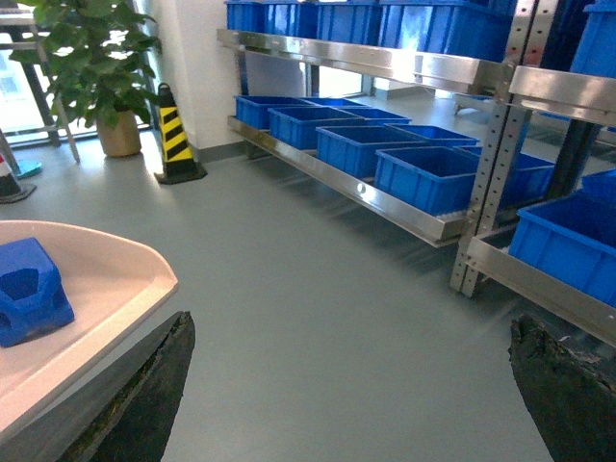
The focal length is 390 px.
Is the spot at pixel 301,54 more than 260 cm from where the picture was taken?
nope
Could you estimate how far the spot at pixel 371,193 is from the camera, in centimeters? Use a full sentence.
In camera coordinates, the spot at pixel 371,193 has a depth of 169.0 cm.
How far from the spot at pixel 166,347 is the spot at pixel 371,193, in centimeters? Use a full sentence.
A string stretched from the spot at pixel 371,193 to the spot at pixel 166,347 would measure 164.7 cm.
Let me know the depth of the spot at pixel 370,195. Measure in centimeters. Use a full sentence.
The z-distance from the camera to the spot at pixel 370,195 is 169.3 cm.
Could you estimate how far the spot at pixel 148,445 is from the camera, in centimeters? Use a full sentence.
The spot at pixel 148,445 lies at roughly 7.9 cm from the camera.
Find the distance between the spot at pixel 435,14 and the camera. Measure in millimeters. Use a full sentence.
The z-distance from the camera to the spot at pixel 435,14 is 1223 mm.
